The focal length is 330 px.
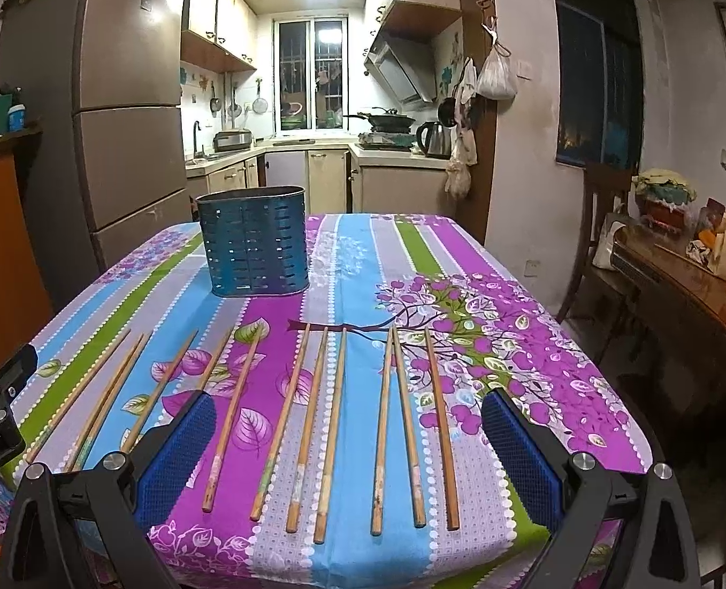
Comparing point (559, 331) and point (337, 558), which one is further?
point (559, 331)

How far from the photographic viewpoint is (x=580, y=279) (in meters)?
1.551

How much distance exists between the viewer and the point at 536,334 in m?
0.374

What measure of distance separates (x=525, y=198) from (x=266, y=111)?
9.212 ft

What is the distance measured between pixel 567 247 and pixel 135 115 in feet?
6.746

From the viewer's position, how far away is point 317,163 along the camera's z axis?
288.8cm

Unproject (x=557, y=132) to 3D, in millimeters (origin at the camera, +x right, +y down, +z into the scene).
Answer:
(960, -786, 1265)

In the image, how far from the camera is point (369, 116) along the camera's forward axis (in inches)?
79.16

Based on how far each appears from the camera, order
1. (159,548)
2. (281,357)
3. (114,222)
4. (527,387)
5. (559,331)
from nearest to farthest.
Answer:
(159,548), (527,387), (281,357), (559,331), (114,222)

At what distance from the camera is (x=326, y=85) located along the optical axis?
306.6cm

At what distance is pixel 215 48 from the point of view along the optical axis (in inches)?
68.20

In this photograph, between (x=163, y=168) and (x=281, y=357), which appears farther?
(x=163, y=168)

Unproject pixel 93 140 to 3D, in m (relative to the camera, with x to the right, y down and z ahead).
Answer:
(-0.729, -0.426, 0.598)

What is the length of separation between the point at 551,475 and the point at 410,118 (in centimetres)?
234.7

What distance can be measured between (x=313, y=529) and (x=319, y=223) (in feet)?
2.245

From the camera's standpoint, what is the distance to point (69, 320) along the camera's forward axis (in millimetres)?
373

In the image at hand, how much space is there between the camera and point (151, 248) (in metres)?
0.651

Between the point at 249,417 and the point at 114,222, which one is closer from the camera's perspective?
the point at 249,417

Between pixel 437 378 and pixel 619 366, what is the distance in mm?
1671

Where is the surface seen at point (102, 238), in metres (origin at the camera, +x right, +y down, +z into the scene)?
(-0.734, -0.161, 0.709)

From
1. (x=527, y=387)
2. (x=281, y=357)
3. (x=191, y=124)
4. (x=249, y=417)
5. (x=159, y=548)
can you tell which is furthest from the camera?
(x=191, y=124)

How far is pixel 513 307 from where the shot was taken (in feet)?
1.356

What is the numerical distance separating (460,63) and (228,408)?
1.928 m
